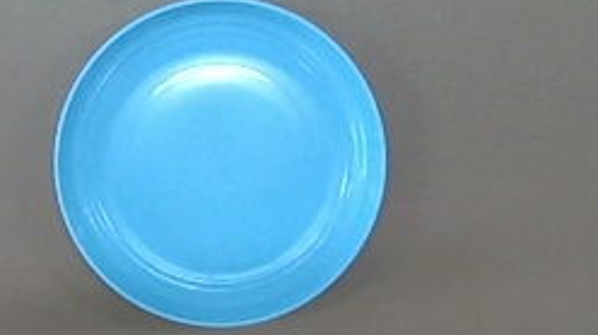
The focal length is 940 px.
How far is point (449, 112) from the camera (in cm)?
57.8
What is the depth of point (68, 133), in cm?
55.8
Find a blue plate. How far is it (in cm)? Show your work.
Pixel: (218, 140)
Opposite edges: (103, 279), (337, 46)
Span in pixels = sqrt((337 - 103)**2 + (279 - 46)**2) = 330 px
True span ~ 19.7 cm
Distance = focal length * true span / span in pixels = 940 * 19.7 / 330 = 56.1 cm
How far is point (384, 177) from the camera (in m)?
0.583
